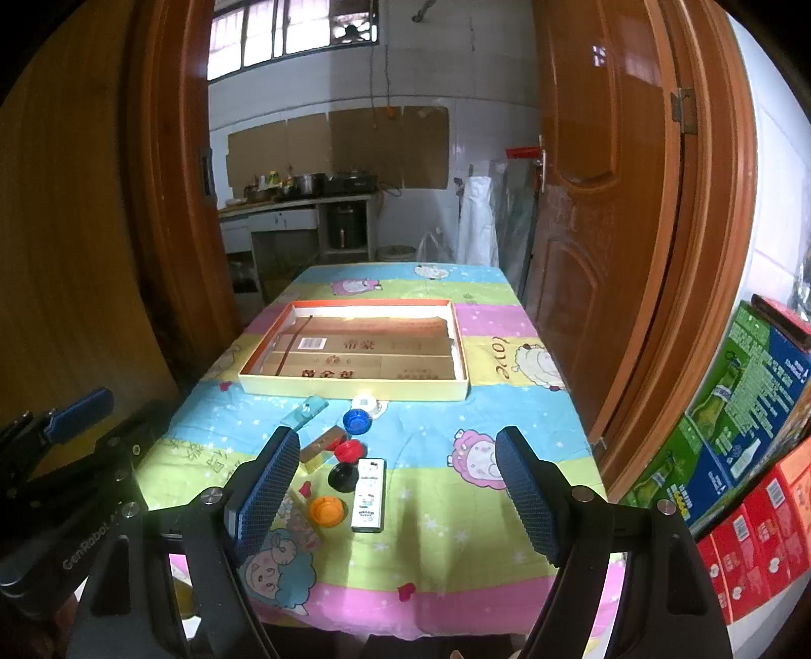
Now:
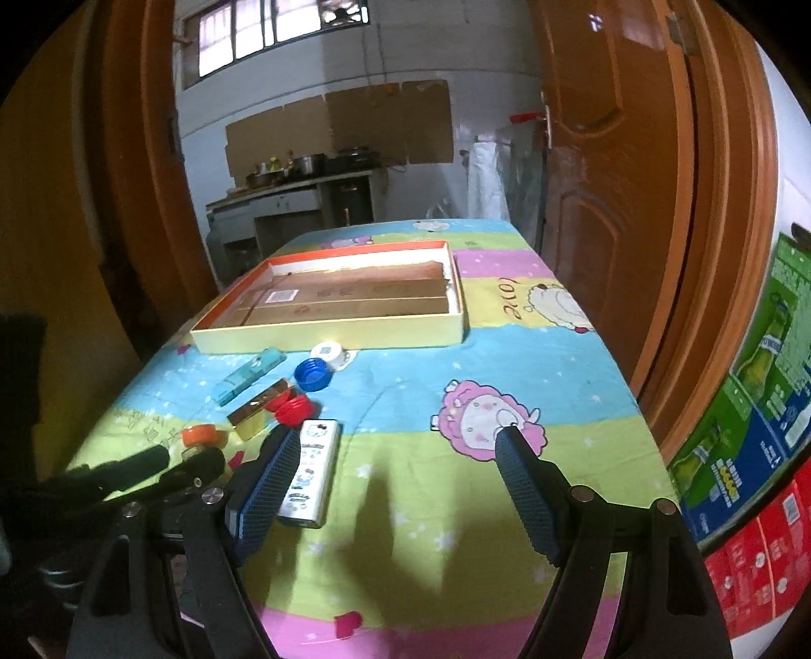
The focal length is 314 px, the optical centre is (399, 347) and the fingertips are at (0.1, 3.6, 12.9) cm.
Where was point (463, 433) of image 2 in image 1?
[468, 468]
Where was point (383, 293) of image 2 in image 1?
[400, 349]
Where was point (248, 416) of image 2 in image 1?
[315, 455]
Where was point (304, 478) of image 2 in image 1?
[367, 500]
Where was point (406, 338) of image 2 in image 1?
[423, 395]
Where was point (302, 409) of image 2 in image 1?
[356, 451]
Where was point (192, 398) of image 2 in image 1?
[248, 435]
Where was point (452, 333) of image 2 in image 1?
[459, 393]
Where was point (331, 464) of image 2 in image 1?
[382, 490]
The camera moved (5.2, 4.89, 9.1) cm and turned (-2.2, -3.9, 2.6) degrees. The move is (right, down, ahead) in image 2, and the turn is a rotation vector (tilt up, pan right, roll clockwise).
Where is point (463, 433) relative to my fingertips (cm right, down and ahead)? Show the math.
Same point in image 1: (468, 468)
Lens distortion: too large to triangulate
Depth by eye ≈ 20.3 cm
Right of the camera ≈ 4.3 cm
Down from the camera ≈ 5.8 cm
From the fingertips = (right, down, depth) − fingertips = (4.3, 5.8, 20.3) − (0.1, 3.6, 12.9) = (4.2, 2.2, 7.4) cm
Would the fingertips close on that exact spot? no
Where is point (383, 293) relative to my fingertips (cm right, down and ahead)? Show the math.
Same point in image 1: (400, 349)
Lens distortion: small
Without the rotation = (400, 349) rotated by (2.2, 3.9, -2.6) degrees = (421, 336)
Shift in y = 336 − 293 = 43 px
Pixels from centre = 336 − 347 = -11 px
Depth = (focal length × move down − pixels from centre × move ahead) / shift = (314 × 4.89 − (-11) × 9.1) / 43 = (1535.46 − (-100.1)) / 43 = 1635.56 / 43 = 38.0 cm
Right of the camera = (x − centre x) × depth / focal length = (383 − 399) × 38.0 / 314 = -1.9 cm
Down from the camera = (y − centre y) × depth / focal length = (293 − 347) × 38.0 / 314 = -6.5 cm
From the fingertips = (right, down, depth) − fingertips = (-1.9, -6.5, 38.0) − (0.1, 3.6, 12.9) = (-2.0, -10.1, 25.1) cm
Would the fingertips close on that exact spot? no
